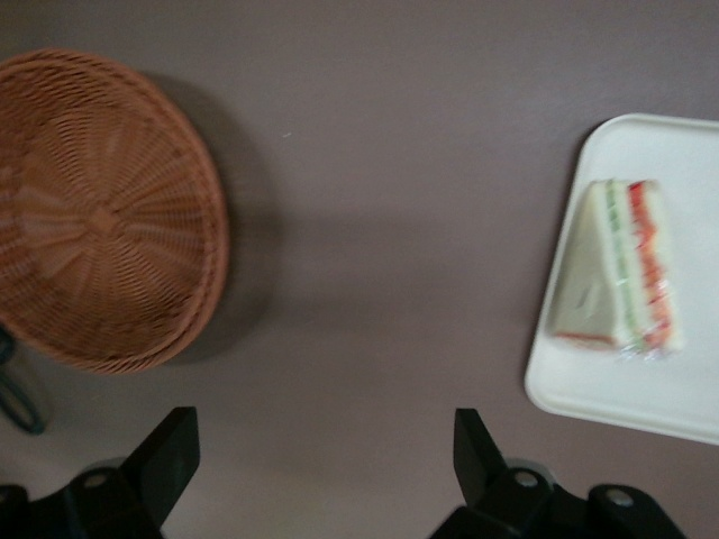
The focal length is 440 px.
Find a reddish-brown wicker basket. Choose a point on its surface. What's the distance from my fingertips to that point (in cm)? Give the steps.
Where the fingertips would meet: pixel (330, 414), depth ≈ 16.3 cm
Reddish-brown wicker basket: pixel (96, 207), depth ≈ 43.0 cm
Forward = object depth - fingertip depth = 43.0 - 16.3 = 26.7 cm
Right of the fingertips ≈ -25.3 cm
Down from the fingertips ≈ -12.0 cm
Total distance = √(forward² + right² + down²) = √(26.7² + (-25.3)² + (-12.0)²) = 38.7 cm
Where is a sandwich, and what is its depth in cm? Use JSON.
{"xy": [618, 271], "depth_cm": 31.5}
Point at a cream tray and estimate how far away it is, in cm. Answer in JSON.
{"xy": [663, 387], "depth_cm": 38.9}
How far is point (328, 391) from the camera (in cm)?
45.3
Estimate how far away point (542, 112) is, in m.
0.35
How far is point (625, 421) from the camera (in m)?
0.40
